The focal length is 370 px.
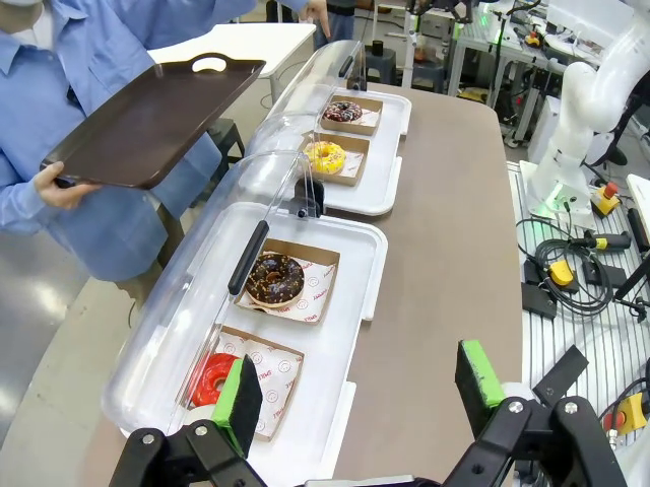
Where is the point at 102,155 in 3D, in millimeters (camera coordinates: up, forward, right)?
(148, 502, -355)

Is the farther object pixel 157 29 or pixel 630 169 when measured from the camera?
pixel 630 169

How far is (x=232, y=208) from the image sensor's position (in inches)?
18.00

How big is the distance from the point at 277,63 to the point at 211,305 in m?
1.055

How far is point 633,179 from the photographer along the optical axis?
897 mm

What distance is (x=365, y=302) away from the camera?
538 mm

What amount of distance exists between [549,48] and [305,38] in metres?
1.590

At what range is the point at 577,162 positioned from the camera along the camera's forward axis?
773 mm

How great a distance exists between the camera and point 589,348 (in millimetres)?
646

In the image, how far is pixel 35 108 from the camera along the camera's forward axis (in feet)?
1.603

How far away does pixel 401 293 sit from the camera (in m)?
0.576

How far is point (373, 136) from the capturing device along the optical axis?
0.828 meters

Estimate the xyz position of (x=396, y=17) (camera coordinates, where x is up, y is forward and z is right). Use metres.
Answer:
(2.907, 3.942, 0.913)

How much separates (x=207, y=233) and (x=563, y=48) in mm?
2386

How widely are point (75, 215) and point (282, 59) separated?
2.939 feet

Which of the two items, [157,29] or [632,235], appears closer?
[157,29]

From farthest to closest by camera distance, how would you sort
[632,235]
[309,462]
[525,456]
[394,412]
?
[632,235] → [394,412] → [309,462] → [525,456]

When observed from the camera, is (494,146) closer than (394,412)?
No

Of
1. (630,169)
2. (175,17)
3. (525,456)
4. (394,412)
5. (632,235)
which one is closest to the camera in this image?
(525,456)

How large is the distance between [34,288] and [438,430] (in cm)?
210.4

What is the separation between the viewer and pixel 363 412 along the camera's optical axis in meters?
0.460

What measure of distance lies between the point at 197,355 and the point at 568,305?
74.8 cm

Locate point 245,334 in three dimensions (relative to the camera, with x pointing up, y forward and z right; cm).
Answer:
(-12.0, 49.8, -11.0)
